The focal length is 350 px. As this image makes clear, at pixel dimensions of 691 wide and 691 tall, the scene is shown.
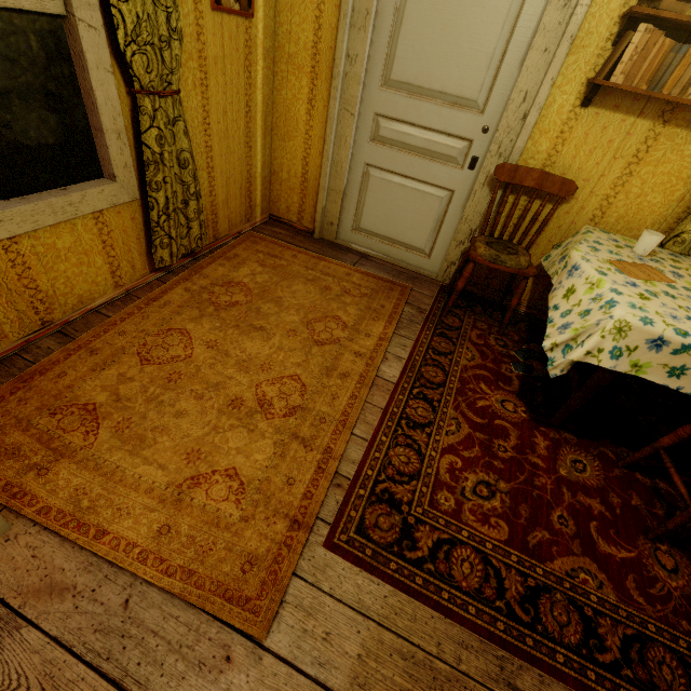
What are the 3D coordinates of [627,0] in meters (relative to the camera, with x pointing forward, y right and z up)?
(1.93, 1.58, 1.93)

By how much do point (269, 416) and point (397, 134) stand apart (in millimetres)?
2439

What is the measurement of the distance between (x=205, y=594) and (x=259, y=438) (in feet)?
2.13

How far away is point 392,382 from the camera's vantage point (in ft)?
7.20

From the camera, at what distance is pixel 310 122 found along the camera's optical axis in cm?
296

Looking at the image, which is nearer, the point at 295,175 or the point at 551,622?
the point at 551,622

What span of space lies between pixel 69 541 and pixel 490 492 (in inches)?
71.4

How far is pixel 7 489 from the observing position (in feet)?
4.48

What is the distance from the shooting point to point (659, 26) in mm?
1939

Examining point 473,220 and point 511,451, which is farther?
point 473,220

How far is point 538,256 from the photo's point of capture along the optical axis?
2.84 meters

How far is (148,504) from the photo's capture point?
1.41 meters

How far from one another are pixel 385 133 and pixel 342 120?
37cm

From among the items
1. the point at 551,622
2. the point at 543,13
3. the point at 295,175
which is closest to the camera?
the point at 551,622

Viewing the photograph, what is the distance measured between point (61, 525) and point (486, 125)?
10.9 ft

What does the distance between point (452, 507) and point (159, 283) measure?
2405mm

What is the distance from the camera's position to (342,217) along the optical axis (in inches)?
133

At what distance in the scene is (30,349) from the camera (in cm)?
190

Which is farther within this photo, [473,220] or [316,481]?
[473,220]

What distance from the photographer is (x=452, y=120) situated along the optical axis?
260 cm

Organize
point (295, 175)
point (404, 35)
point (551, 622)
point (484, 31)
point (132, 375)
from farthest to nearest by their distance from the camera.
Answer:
point (295, 175) → point (404, 35) → point (484, 31) → point (132, 375) → point (551, 622)

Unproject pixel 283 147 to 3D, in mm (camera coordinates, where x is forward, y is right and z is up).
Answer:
(3174, -570, 1820)

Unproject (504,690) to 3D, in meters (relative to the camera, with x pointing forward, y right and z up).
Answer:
(1.19, 0.55, -1.19)
